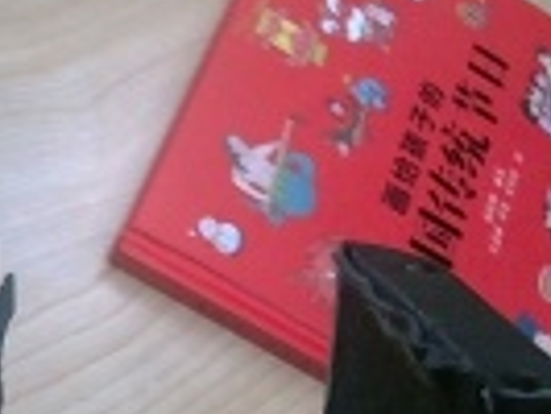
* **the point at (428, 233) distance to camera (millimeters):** 304
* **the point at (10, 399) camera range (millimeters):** 227
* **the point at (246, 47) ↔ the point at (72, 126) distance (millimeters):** 64
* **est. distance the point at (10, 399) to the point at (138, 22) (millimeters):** 132
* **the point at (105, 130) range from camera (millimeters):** 274
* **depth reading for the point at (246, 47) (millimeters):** 298
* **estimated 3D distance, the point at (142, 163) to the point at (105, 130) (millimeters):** 15
